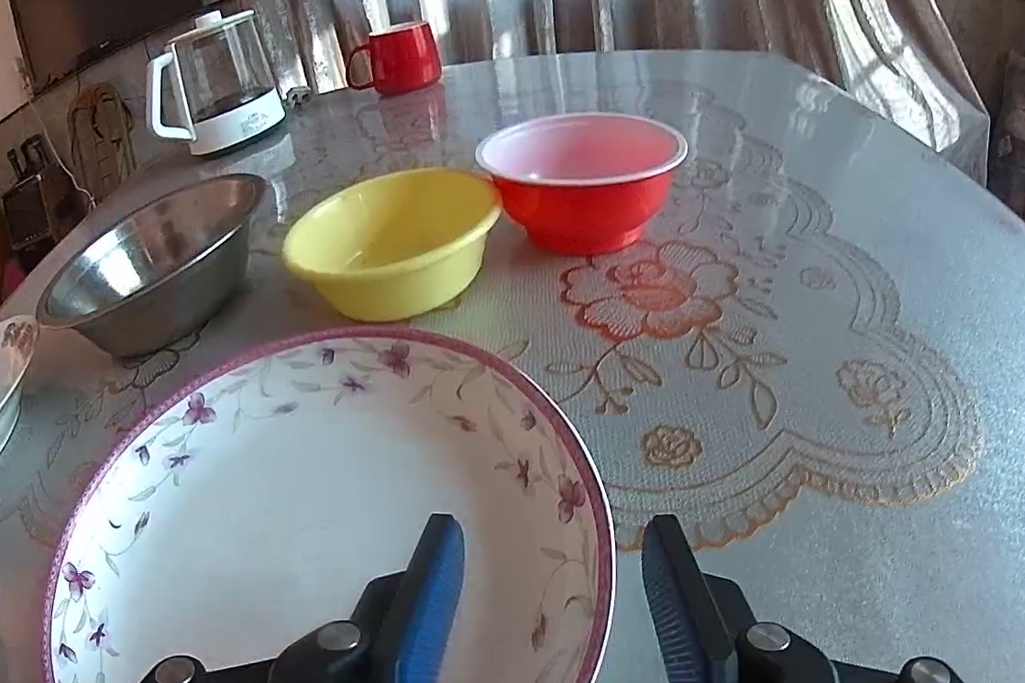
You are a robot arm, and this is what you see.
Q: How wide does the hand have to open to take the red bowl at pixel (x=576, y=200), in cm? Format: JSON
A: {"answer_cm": 8.8}
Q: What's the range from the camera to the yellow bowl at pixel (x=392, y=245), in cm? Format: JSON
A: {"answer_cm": 31.1}
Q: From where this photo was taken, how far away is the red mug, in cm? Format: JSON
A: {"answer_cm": 59.1}
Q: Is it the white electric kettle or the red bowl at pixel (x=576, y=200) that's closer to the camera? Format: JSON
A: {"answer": "red bowl"}
